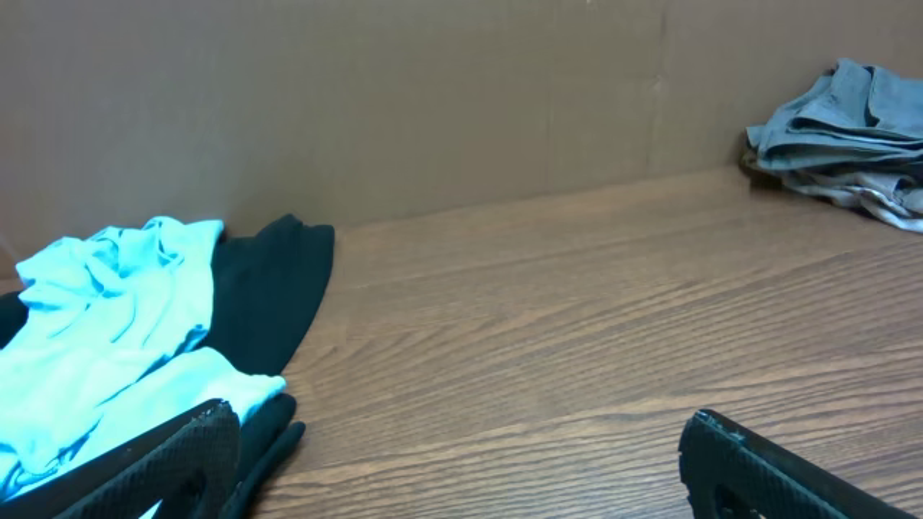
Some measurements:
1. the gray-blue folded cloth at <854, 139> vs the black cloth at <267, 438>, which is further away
gray-blue folded cloth
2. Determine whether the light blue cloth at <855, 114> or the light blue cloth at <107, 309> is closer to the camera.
light blue cloth at <107, 309>
